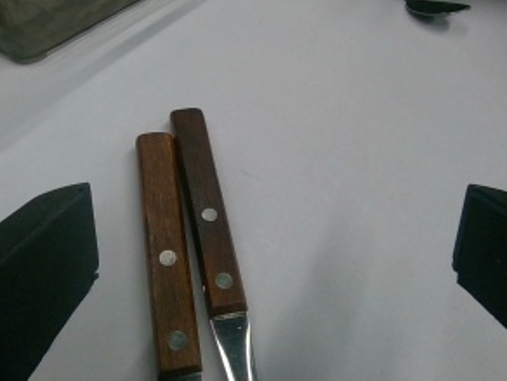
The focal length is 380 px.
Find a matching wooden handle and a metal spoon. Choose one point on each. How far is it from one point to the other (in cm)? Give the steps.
Matching wooden handle: at (169, 272), depth ≈ 12.6 cm
Metal spoon: at (427, 9), depth ≈ 28.8 cm
Gap in the image plane ≈ 23.2 cm
Depth gap = 28.8 - 12.6 = 16.2 cm
Distance = √(gap in the image plane² + depth gap²) = √(23.2² + 16.2²) = 28.3 cm
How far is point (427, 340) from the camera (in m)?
0.132
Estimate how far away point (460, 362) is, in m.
0.129
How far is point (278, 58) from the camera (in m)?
0.233
